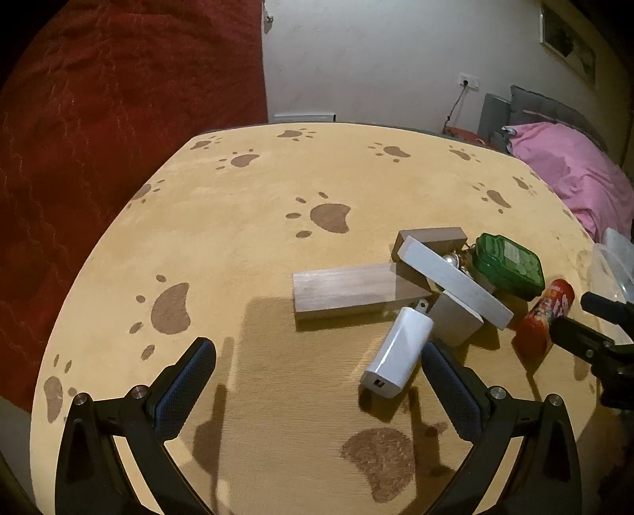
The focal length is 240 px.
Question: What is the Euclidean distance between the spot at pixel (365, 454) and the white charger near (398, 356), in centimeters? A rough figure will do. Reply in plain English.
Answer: The Euclidean distance from the spot at pixel (365, 454) to the white charger near (398, 356) measures 6 centimeters.

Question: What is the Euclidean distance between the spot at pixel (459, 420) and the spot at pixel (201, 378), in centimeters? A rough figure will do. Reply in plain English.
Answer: The Euclidean distance from the spot at pixel (459, 420) to the spot at pixel (201, 378) measures 10 centimeters.

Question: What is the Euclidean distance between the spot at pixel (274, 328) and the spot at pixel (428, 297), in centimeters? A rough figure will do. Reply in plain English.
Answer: The Euclidean distance from the spot at pixel (274, 328) to the spot at pixel (428, 297) measures 10 centimeters.

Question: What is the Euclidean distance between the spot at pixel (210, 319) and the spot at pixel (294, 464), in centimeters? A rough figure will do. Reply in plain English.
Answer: The Euclidean distance from the spot at pixel (210, 319) to the spot at pixel (294, 464) measures 11 centimeters.

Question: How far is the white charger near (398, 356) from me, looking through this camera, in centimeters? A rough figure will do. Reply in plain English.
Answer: The white charger near (398, 356) has a depth from the camera of 11 centimeters.

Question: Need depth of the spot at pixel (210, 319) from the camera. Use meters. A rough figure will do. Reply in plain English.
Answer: The camera sees the spot at pixel (210, 319) at a depth of 0.15 meters.

